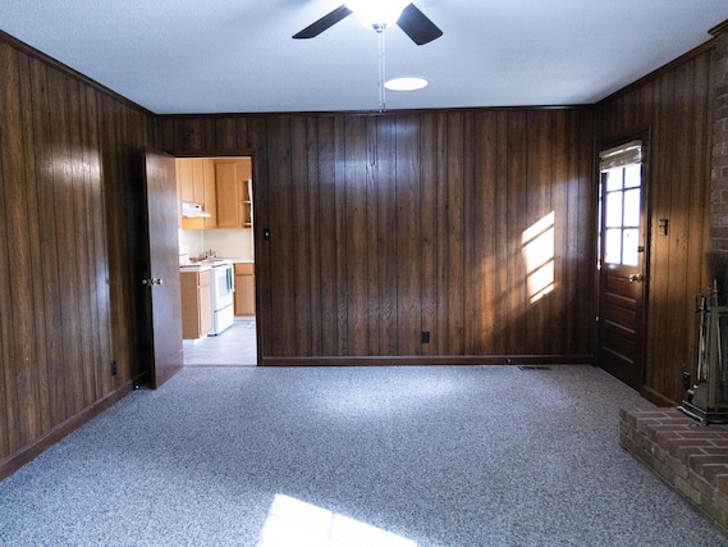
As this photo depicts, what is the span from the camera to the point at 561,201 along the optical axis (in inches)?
186

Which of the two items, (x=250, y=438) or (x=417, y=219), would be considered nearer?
(x=250, y=438)

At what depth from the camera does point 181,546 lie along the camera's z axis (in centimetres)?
206

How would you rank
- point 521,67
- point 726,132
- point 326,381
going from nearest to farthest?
point 726,132, point 521,67, point 326,381

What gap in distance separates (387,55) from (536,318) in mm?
2903

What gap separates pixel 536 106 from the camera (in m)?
4.65

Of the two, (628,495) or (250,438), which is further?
(250,438)

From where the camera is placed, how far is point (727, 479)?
2.17 m

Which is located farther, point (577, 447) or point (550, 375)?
point (550, 375)

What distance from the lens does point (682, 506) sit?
7.72ft

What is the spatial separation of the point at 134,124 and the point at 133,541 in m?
3.52

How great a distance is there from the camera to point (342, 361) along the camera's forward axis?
4859 mm

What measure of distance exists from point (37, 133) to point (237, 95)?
159cm

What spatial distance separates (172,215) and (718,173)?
14.3 feet

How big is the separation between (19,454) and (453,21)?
138 inches

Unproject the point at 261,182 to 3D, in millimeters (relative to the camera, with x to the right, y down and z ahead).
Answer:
(-1012, -897, 4763)

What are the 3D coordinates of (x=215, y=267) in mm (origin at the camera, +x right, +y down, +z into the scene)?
(-1980, -85, 6412)

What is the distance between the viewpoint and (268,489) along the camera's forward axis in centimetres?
252

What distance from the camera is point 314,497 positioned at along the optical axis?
2443mm

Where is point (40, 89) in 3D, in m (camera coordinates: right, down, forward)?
(-2.06, -1.17, 3.03)

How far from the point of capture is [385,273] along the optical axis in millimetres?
4809

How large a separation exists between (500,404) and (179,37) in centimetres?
333

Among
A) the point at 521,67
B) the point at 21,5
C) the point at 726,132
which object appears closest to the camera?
the point at 21,5
